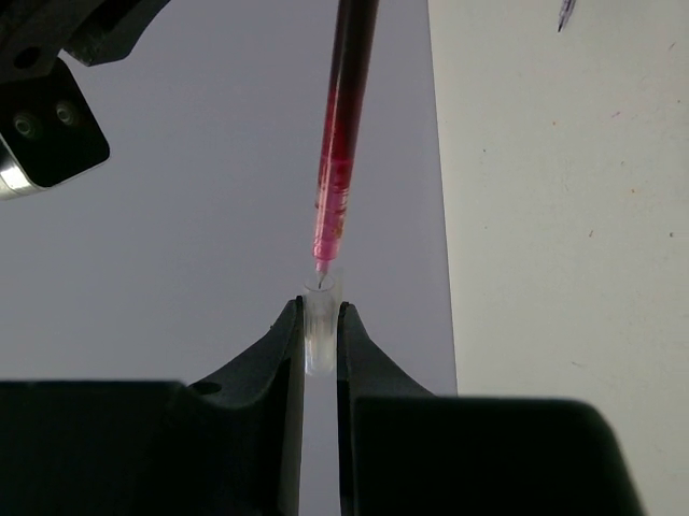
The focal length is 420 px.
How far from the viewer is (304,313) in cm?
13.9

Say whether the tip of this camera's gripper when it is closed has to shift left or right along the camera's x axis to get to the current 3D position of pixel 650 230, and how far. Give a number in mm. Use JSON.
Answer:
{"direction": "right", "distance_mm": 220}

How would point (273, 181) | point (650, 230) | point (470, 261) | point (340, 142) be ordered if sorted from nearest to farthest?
point (340, 142) → point (650, 230) → point (470, 261) → point (273, 181)

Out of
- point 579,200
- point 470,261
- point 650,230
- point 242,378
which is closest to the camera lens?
point 242,378

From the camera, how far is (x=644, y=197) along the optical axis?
292 millimetres

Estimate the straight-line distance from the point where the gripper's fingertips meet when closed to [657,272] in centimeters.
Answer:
26.4

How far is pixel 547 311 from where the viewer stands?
42.7 cm

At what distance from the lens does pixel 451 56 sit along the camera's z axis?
0.58 metres

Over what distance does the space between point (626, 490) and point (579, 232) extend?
0.38m

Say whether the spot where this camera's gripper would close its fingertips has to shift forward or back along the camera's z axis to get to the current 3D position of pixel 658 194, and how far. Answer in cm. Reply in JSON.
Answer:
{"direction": "forward", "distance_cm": 13.1}

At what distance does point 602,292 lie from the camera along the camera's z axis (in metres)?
0.34

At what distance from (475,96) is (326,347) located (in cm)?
47.8

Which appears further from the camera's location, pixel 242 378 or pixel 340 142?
pixel 340 142

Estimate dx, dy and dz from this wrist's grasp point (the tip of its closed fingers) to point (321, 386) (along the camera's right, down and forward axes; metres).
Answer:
(-0.030, 0.191, 0.549)

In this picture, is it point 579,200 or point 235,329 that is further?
point 235,329

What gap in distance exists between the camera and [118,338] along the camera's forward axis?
2.116 ft

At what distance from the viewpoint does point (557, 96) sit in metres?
0.37

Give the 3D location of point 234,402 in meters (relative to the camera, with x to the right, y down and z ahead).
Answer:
(-0.016, 0.021, 0.063)

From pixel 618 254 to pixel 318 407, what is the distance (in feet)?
1.71

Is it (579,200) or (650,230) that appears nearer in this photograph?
(650,230)

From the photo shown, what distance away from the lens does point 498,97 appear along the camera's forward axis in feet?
1.54

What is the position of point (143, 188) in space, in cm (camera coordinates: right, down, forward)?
(-29.7, -10.7, 62.4)

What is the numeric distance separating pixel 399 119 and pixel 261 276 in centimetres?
33.0

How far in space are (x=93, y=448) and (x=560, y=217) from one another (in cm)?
42.2

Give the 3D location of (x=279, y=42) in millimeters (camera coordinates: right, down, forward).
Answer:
(-95, -328, 628)

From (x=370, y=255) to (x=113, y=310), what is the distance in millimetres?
407

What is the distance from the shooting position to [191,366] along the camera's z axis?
0.66 meters
